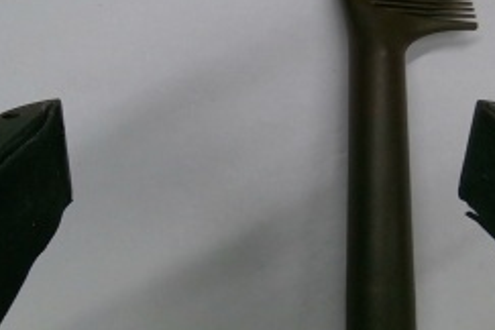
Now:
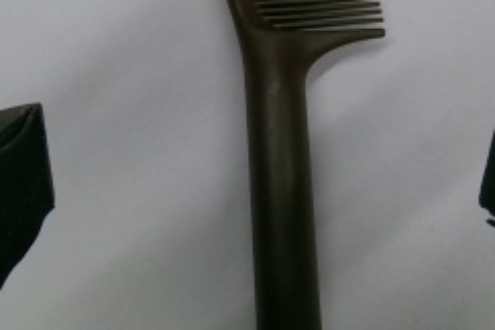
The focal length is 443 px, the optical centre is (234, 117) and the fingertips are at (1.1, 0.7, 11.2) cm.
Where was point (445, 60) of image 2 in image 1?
out of view
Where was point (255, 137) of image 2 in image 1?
[359, 98]
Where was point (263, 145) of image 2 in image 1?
[366, 101]
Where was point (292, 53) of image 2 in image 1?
[394, 28]
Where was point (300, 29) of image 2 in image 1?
[402, 14]
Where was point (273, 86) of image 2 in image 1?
[378, 53]
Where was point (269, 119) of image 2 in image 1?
[376, 75]
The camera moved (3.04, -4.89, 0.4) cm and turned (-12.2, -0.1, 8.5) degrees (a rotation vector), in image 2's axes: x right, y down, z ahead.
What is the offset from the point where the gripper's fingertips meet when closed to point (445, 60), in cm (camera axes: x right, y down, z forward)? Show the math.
In image 1: out of view, so can't triangulate
Depth by eye ≈ 13.7 cm
Right of the camera = (x − centre x) × depth ÷ focal length = (445 − 234) × 13.7 ÷ 443 = 6.5 cm
Down from the camera = (y − centre y) × depth ÷ focal length = (60 − 117) × 13.7 ÷ 443 = -1.8 cm
Offset = (right, down, depth) − fingertips = (6.5, -1.8, 13.7) − (1.1, 0.7, 11.2) = (5.4, -2.5, 2.5) cm
Between the fingers? no
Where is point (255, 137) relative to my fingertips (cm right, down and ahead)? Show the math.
In image 1: (359, 98)
Lens distortion: small
With the camera's turn undone = (359, 98) rotated by (12.2, 0.1, -8.5) degrees = (353, -18)
Parallax in y = -18 − 137 = -155 px
Pixels from centre = -18 − 117 = -135 px
Depth = (focal length × move down − pixels from centre × move ahead) ÷ parallax = (443 × (-4.89) − (-135) × 0.4) ÷ (-155) = (-2166.27 − (-54)) ÷ (-155) = -2112.27 ÷ (-155) = 13.6 cm
Right of the camera = (x − centre x) × depth ÷ focal length = (255 − 234) × 13.6 ÷ 443 = 0.6 cm
Down from the camera = (y − centre y) × depth ÷ focal length = (137 − 117) × 13.6 ÷ 443 = 0.6 cm
Offset = (right, down, depth) − fingertips = (0.6, 0.6, 13.6) − (1.1, 0.7, 11.2) = (-0.5, -0.1, 2.4) cm
Between the fingers? no
